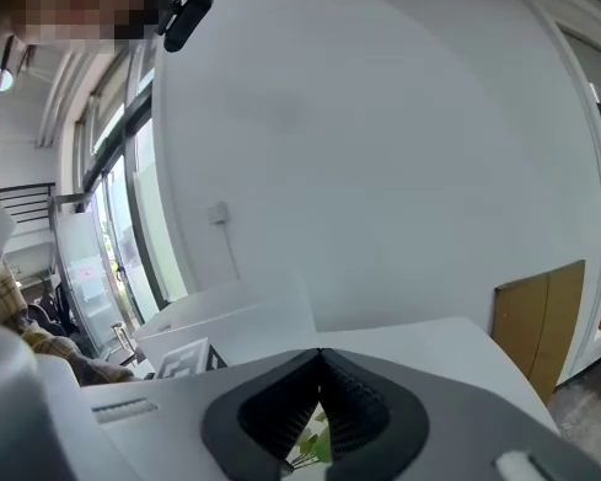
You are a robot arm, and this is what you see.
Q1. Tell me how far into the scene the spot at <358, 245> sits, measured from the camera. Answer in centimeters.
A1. Roughly 64.4 cm.

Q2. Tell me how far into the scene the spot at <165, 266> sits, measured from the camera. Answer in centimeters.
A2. Roughly 156.7 cm.

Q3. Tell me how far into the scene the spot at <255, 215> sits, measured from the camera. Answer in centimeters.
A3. Roughly 76.4 cm.

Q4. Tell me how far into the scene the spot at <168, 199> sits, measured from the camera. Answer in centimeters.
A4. Roughly 90.4 cm.

